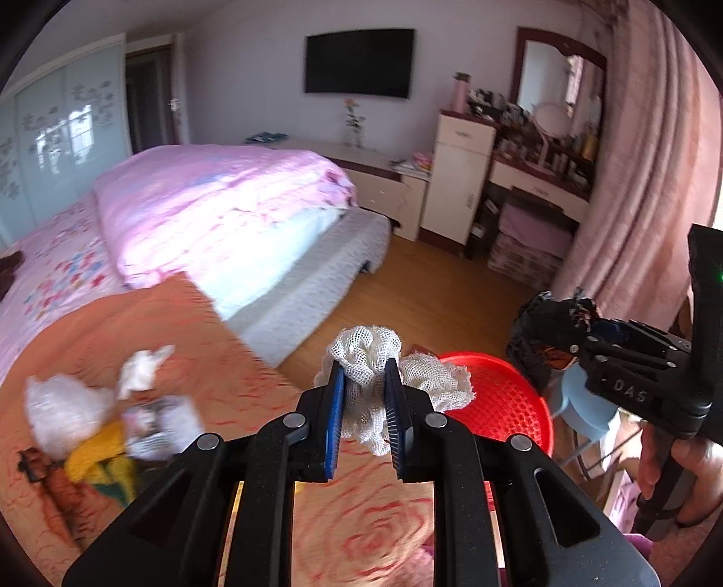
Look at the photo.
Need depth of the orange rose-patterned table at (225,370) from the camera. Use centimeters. roughly 25.1cm
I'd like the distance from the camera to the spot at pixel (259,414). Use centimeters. roughly 22.1cm
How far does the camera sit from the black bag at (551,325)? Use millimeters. roughly 161mm
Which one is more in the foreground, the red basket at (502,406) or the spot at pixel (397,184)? the red basket at (502,406)
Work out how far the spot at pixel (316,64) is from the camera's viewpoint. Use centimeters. roughly 154.4cm
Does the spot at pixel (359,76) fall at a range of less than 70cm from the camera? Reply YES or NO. NO
